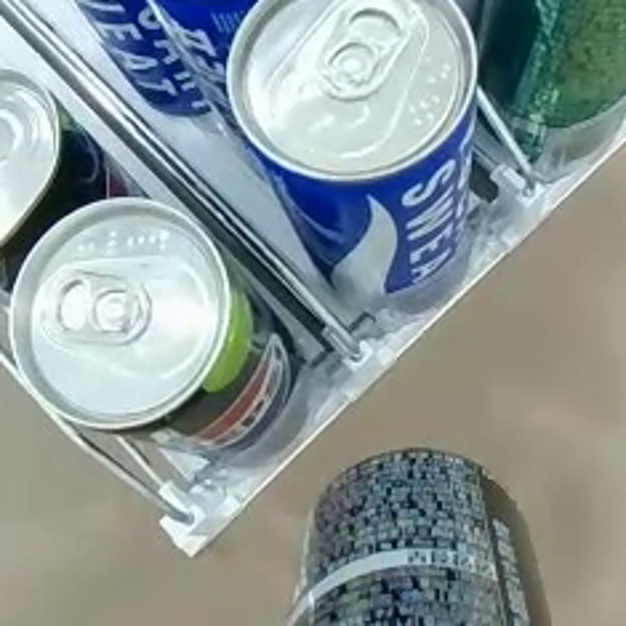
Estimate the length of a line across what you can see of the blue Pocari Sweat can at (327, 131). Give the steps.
Actual size ≈ 4.8 cm
Endpoints: (241, 127), (469, 138)
Size in pixels = sqrt((469 - 241)^2 + (138 - 127)^2) = 228 px
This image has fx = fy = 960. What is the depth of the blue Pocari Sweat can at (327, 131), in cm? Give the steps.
Distance from the camera = focal length * actual size / size in pixels = 960 * 4.8 / 228 = 20.2 cm
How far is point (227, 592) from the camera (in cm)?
32.2
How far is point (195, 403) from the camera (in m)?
0.212
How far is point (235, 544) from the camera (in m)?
0.323
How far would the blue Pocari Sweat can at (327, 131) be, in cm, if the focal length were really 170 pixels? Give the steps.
Distance from the camera = focal length * actual size / size in pixels = 170 * 4.8 / 228 = 3.6 cm
